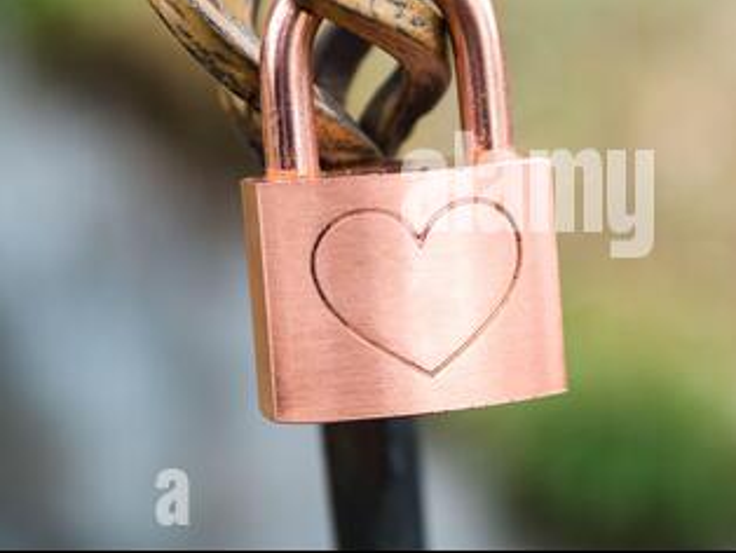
Operator: Determine the distance from the metal shackle loop located at x=462, y=33 to the padlock located at x=401, y=235. (in metres)
Robot: About 0.028 metres apart.
Operator: Can you tell how far the spot at pixel x=383, y=357 is from the camera? (in metres)
Robot: I'd estimate 0.265 metres.
Operator: Can you estimate how far the spot at pixel x=261, y=251 is from the spot at pixel x=404, y=29? (in metres)
Robot: Roughly 0.034 metres.
Operator: Compute the norm of the vector from the spot at pixel x=383, y=357 to the spot at pixel x=350, y=200. (in metres)
Robot: Somewhere around 0.020 metres.
Operator: How far is the spot at pixel x=404, y=29 from me, looking through this camera? (in metres)
Robot: About 0.258 metres from the camera.
Operator: is the padlock located at x=401, y=235 further away than 0.4 metres from cam
Robot: no
Operator: What is the distance between the camera and the metal shackle loop? (in metres)
Robot: About 0.275 metres.
